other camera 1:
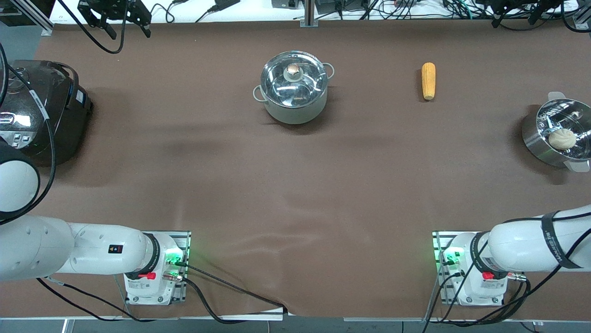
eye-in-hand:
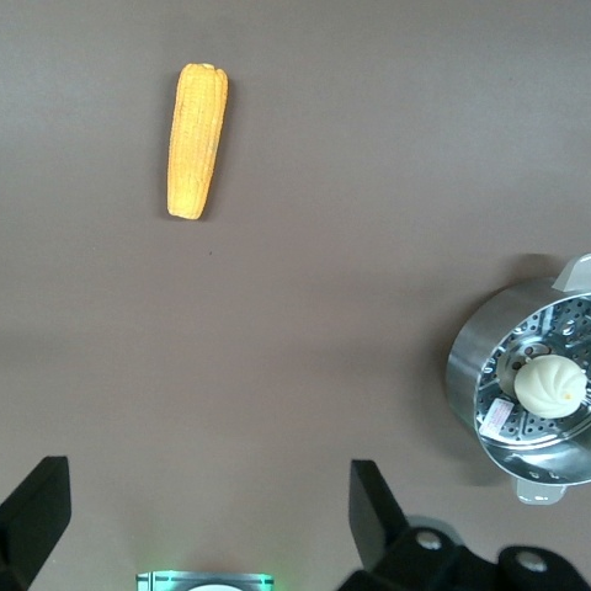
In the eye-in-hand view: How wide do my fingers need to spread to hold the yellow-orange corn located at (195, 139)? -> Maybe 49 millimetres.
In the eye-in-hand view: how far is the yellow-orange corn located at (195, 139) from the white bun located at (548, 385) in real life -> They're about 499 millimetres apart.
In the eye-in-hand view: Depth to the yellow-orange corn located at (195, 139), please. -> About 478 millimetres from the camera.
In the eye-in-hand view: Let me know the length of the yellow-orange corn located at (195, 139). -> Best guess, 154 millimetres.
